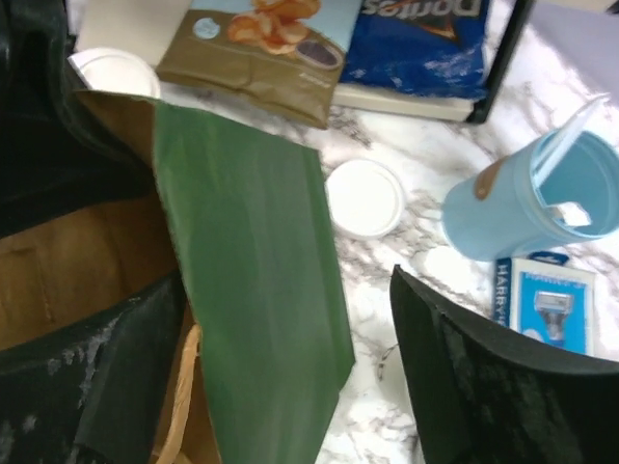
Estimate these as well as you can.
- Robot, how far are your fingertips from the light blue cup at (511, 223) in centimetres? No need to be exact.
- 32 cm
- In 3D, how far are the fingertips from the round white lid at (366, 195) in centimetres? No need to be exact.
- 33 cm
